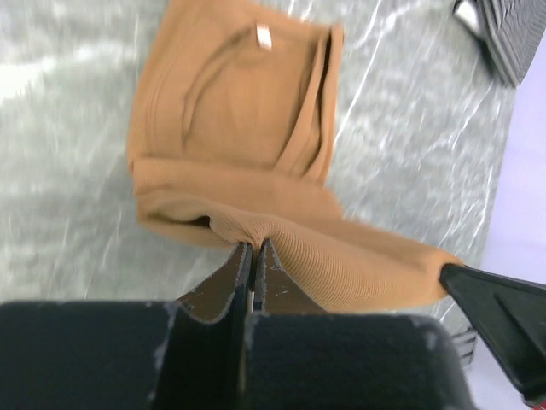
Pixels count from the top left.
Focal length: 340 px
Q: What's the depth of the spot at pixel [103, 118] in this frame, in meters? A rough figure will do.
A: Around 0.23 meters
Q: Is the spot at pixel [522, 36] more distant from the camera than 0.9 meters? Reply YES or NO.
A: NO
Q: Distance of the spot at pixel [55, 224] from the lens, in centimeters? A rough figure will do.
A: Around 22 centimeters
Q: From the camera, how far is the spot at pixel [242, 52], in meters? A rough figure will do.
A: Around 0.27 meters
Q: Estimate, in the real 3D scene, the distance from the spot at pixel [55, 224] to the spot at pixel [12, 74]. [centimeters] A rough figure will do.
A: Around 10 centimeters
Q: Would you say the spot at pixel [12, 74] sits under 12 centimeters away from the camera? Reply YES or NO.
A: NO
